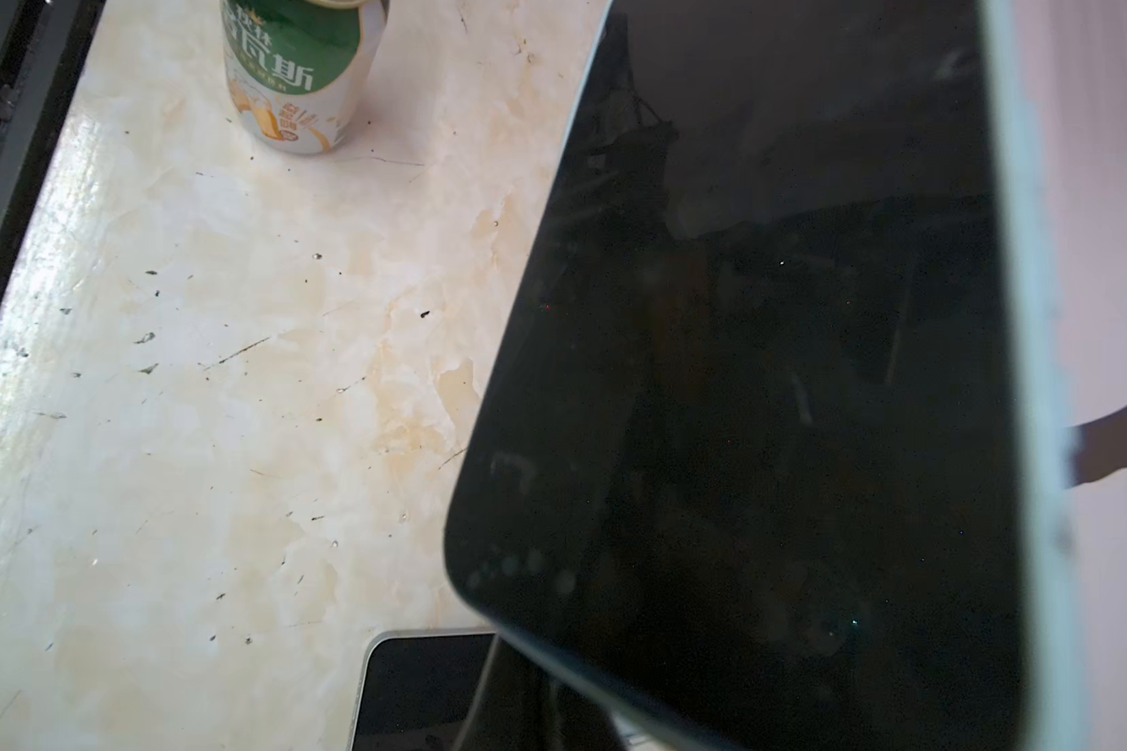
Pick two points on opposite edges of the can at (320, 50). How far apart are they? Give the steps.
Physical size ≈ 7.1 cm
Opposite edges: (224, 50), (375, 50)
Size in the image = 375 − 224 = 151 px
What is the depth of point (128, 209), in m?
0.228
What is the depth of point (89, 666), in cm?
20.1
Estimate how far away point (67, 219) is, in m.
0.215
